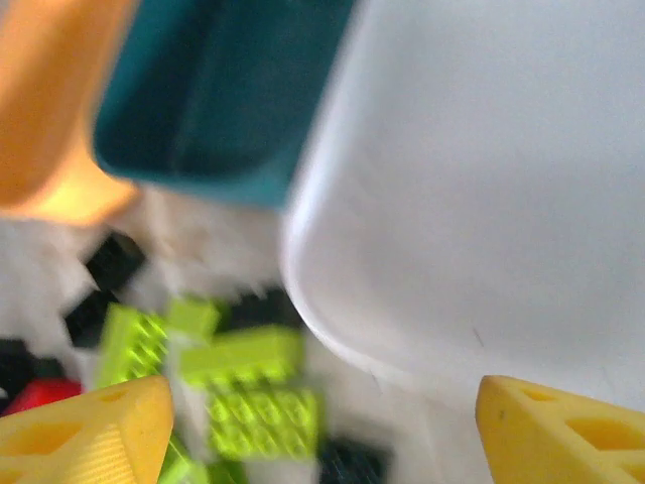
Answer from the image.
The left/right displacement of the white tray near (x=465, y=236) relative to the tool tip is 2.9 in right.
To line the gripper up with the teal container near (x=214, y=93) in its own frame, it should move 3.3 in left and 1.8 in up.
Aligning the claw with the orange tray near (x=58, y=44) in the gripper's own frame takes 9.9 in left and 3.3 in up.
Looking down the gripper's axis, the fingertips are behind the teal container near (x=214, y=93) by 10.2 in.
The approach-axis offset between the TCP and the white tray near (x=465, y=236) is 4.7 in.
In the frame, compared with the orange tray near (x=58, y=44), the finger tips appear lower.
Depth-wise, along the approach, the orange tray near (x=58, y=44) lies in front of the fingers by 13.9 in.
